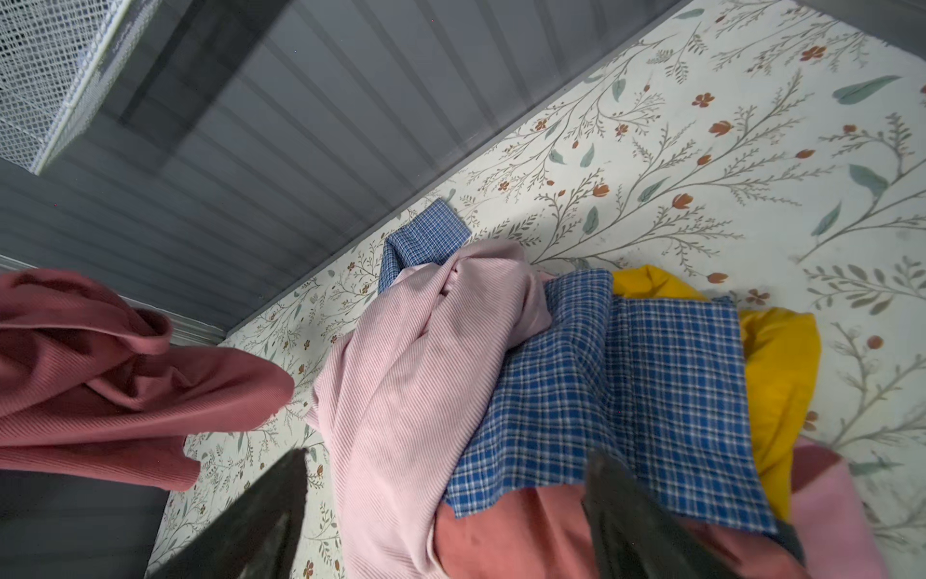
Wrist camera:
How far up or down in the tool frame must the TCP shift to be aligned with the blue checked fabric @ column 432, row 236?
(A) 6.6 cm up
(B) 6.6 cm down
(B)
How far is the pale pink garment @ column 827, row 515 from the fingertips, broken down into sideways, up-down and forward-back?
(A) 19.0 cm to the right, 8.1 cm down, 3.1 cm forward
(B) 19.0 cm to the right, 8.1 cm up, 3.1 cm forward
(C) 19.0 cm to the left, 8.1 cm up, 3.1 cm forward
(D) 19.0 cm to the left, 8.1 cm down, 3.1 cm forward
(A)
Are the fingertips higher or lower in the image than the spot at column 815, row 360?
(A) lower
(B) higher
(A)
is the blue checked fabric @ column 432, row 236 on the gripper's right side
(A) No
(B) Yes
(A)
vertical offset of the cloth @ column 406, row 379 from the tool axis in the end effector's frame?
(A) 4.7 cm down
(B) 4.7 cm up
(A)
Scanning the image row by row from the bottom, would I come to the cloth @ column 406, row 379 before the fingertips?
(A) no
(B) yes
(A)
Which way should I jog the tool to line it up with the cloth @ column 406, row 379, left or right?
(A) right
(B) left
(B)
